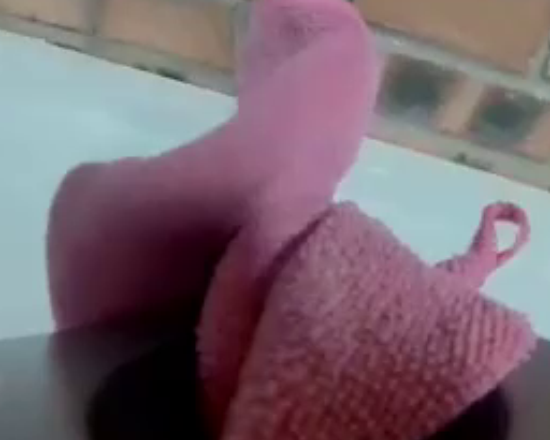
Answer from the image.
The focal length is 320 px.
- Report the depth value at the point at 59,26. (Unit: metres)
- approx. 0.21 metres
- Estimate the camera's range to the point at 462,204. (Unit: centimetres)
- approx. 20 centimetres
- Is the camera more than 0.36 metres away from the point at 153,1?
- nope
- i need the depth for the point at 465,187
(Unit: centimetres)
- approx. 20 centimetres
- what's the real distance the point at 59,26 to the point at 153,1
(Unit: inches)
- approx. 4 inches
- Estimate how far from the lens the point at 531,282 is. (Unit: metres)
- approx. 0.18 metres
